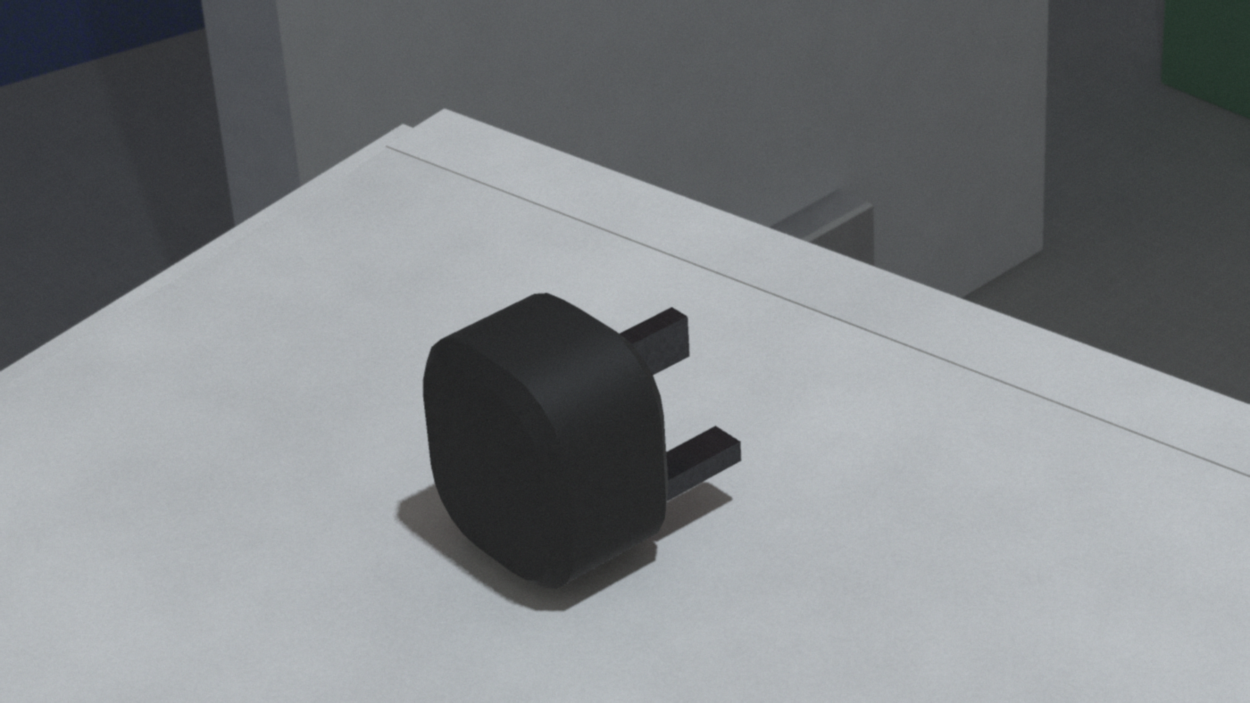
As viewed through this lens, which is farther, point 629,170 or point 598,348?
point 629,170

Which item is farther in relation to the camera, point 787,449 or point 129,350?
point 129,350

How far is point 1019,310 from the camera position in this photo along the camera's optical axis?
297.3 centimetres

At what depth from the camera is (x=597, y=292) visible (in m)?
0.572

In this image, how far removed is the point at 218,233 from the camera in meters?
3.174

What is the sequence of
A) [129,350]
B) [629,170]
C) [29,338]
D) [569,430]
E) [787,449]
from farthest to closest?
[29,338]
[629,170]
[129,350]
[787,449]
[569,430]

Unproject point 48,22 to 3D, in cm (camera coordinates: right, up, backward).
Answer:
(-64.6, 36.9, -345.4)

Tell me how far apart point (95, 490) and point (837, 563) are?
0.423 ft

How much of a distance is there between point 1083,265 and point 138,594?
2.586 metres

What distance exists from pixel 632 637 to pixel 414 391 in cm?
8.1

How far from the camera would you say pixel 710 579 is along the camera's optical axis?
1.638ft

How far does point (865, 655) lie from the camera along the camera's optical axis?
481mm

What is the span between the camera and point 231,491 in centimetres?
52.7

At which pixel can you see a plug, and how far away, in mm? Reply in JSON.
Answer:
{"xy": [560, 435], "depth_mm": 475}

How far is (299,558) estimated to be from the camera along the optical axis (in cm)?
51.0

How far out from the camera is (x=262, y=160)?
2.355 metres

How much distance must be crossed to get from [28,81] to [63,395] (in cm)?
298.8

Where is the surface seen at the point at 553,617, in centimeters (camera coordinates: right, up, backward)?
(-1.2, -4.3, -49.3)
